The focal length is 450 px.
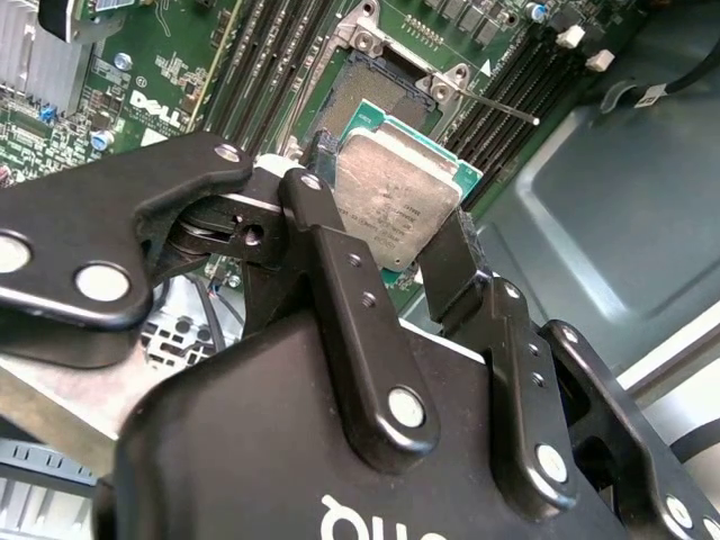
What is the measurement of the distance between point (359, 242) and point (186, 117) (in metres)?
0.188

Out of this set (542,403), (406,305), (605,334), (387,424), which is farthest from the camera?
(406,305)

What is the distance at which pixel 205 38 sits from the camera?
219 millimetres

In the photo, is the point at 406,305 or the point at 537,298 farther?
the point at 406,305

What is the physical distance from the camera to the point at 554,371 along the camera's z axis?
0.320 feet

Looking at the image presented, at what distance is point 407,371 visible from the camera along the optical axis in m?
0.072

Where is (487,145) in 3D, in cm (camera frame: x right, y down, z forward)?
(7.4, -7.0, 25.3)

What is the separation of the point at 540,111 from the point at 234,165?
0.646ft

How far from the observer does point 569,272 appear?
19.8 centimetres

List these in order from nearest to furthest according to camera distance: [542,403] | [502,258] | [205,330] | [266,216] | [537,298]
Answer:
[542,403] → [266,216] → [537,298] → [502,258] → [205,330]

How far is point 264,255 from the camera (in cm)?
11.3

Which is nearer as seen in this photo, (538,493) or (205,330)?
(538,493)

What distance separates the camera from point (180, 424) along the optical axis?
0.178 ft

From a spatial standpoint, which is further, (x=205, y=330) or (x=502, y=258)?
(x=205, y=330)

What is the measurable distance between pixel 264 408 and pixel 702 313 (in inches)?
5.58

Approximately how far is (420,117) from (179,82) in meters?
0.128

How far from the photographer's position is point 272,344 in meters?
0.072

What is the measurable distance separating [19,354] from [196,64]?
0.207 meters

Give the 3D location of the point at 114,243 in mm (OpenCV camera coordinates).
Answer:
(-37, -4, 67)

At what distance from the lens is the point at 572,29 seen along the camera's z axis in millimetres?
204

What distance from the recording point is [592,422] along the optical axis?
107 mm

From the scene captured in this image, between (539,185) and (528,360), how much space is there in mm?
182

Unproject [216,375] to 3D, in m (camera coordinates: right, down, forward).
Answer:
(-0.020, 0.015, 0.063)
